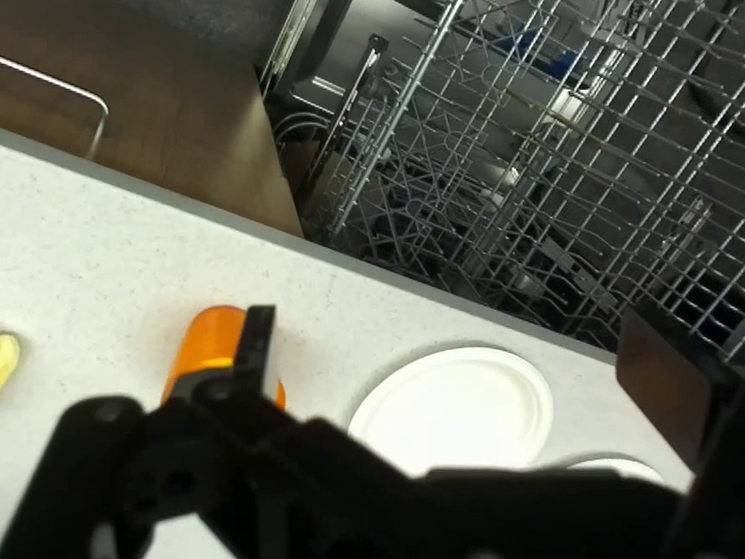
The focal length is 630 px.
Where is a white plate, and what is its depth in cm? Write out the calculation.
Location: (458, 413)
Opposite edges: (352, 418), (551, 403)
Span in pixels = √((551 − 352)² + (418 − 403)²) = 200 px
True span ≈ 17.2 cm
Distance from the camera = focal length × true span / span in pixels = 630 × 17.2 / 200 = 54.2 cm
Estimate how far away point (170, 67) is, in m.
0.82
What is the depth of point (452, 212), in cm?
80.8
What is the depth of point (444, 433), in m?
0.56
